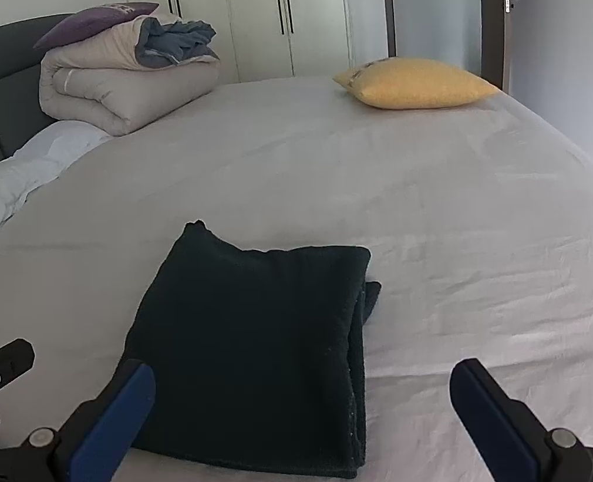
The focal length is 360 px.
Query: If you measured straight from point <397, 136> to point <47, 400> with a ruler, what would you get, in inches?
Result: 31 in
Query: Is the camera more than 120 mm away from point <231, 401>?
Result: Yes
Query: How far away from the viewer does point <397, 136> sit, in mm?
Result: 760 mm
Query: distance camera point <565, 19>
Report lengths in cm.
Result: 145 cm
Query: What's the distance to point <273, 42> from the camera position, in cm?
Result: 224 cm
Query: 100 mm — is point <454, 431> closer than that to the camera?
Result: No
